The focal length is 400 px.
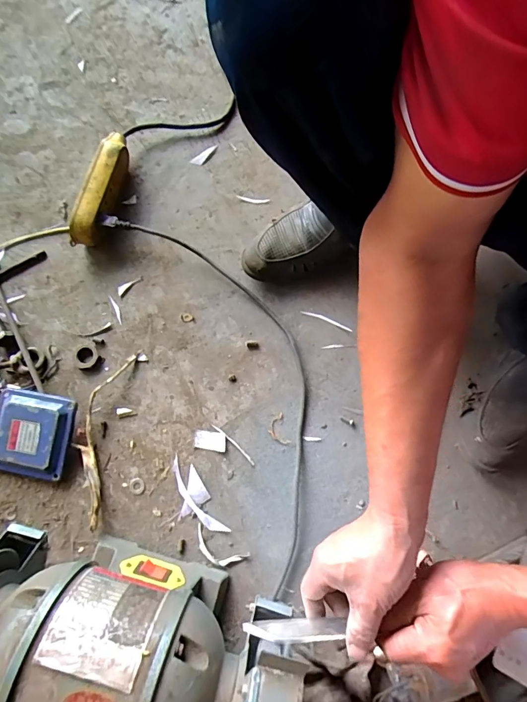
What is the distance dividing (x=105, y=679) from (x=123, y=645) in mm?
23

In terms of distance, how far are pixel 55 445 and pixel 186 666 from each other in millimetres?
337

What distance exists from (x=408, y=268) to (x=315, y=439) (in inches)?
12.38

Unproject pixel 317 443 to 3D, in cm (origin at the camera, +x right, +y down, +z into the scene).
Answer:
(7.5, 12.9, 55.4)

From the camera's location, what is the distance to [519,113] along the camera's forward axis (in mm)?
201

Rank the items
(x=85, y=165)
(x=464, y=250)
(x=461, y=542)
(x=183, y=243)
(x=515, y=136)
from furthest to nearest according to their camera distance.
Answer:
(x=85, y=165), (x=183, y=243), (x=461, y=542), (x=464, y=250), (x=515, y=136)

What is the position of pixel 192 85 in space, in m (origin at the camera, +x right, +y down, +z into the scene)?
(-0.137, -0.514, 0.771)

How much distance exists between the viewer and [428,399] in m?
0.330

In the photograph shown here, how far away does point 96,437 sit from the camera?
56.6 centimetres

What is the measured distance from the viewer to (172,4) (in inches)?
35.03

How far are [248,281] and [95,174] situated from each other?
298 millimetres

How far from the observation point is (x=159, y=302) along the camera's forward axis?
2.041ft

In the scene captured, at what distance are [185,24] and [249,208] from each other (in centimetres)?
52.3

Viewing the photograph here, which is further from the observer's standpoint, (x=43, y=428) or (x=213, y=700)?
(x=43, y=428)

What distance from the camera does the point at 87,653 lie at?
318mm

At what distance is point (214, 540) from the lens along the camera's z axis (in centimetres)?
52.6

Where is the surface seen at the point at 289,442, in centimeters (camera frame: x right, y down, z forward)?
(3.6, 12.7, 55.3)

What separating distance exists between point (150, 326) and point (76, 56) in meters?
0.692

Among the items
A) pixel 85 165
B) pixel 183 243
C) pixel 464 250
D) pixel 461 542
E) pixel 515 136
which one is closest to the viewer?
pixel 515 136

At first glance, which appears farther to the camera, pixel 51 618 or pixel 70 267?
pixel 70 267

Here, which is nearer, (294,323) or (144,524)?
(144,524)

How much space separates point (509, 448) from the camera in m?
0.508

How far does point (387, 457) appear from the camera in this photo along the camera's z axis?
33.5 centimetres
